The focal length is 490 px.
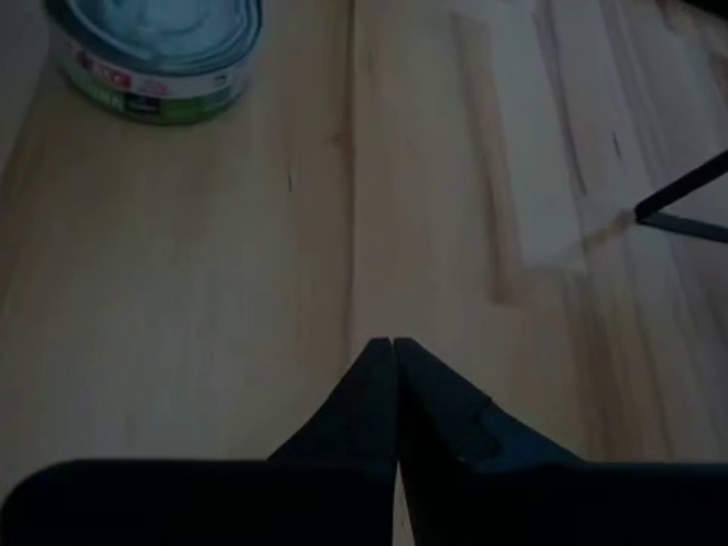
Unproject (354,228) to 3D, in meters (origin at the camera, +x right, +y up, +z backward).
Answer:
(-0.005, 0.021, -0.228)

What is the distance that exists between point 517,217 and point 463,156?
4.5cm

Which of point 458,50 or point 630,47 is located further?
point 630,47

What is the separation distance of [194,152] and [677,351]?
0.885ft

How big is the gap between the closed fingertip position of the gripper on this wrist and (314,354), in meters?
0.092

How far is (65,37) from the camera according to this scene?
19.2cm

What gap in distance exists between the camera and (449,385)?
0.081 meters

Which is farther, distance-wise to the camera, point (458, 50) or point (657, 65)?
point (657, 65)

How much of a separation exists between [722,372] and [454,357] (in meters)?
0.171

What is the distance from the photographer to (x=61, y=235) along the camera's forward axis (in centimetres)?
17.8

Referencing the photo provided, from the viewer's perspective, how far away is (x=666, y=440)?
245 millimetres

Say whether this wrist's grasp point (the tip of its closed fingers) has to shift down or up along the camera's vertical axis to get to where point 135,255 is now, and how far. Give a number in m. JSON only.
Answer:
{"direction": "up", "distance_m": 0.026}

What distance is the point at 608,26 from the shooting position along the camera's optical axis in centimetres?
40.0

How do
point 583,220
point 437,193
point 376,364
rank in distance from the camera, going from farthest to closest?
point 583,220
point 437,193
point 376,364

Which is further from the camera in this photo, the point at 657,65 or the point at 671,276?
the point at 657,65

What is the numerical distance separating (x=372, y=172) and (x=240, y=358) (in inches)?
4.54

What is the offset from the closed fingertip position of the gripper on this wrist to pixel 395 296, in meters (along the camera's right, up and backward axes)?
(0.008, 0.009, -0.112)

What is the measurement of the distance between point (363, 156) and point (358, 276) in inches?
2.64

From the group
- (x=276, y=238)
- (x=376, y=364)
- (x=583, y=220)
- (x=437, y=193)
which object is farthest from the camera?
(x=583, y=220)

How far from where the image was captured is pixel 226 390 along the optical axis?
0.178 meters

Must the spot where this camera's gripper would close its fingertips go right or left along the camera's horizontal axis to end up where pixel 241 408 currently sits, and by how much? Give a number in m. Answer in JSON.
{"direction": "left", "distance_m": 0.051}

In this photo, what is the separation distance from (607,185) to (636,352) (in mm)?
108

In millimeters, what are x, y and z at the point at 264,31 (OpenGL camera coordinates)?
(-53, 129, -260)

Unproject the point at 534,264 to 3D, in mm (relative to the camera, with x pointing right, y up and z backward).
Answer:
(89, 4, -261)

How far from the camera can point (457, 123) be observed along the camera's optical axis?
28.5cm

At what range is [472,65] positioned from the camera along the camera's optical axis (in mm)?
313

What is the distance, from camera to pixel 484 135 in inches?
11.37
